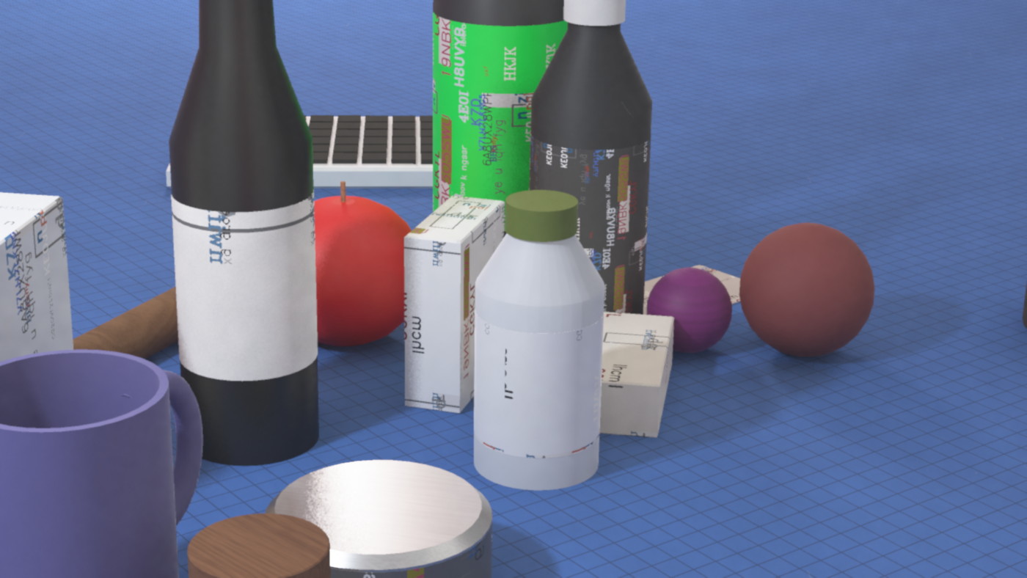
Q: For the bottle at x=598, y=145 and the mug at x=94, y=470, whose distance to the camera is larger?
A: bottle
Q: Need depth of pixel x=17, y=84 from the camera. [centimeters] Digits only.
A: 142.1
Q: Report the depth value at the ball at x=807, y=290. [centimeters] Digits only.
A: 88.4
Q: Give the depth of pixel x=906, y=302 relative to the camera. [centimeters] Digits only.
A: 99.8
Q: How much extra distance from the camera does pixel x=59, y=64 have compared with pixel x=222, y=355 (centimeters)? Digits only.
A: 71.0
